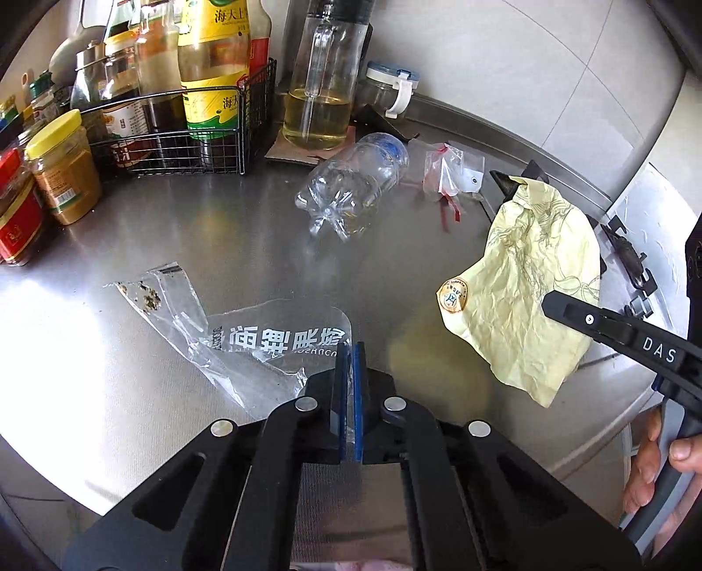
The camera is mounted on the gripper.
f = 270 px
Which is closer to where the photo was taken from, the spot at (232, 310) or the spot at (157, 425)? spot at (157, 425)
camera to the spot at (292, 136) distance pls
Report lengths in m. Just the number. 0.28
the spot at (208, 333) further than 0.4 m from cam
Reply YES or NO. NO
